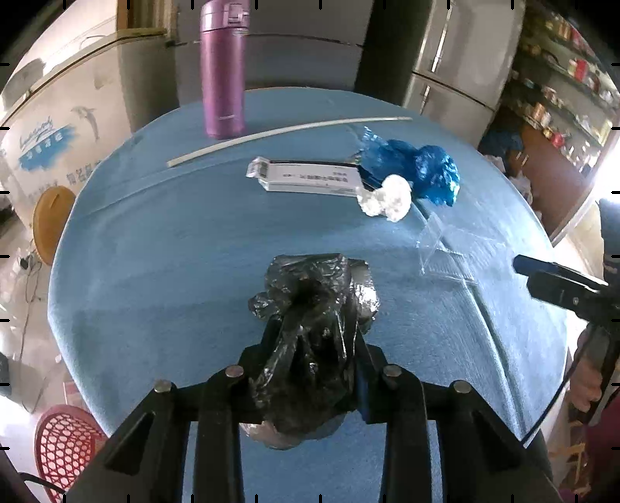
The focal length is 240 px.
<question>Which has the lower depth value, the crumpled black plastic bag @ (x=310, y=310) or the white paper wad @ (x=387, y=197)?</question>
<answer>the crumpled black plastic bag</answer>
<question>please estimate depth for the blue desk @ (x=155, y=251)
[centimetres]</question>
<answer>roughly 17 centimeters</answer>
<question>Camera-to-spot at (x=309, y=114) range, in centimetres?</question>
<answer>roughly 38 centimeters</answer>
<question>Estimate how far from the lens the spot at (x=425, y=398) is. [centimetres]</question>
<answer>roughly 6 centimeters</answer>
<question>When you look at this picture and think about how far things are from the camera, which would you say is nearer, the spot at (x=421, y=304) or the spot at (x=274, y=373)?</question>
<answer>the spot at (x=274, y=373)</answer>
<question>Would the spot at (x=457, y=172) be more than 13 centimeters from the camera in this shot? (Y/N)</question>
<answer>Y</answer>
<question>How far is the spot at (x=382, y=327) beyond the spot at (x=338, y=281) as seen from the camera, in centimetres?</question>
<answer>roughly 5 centimeters</answer>
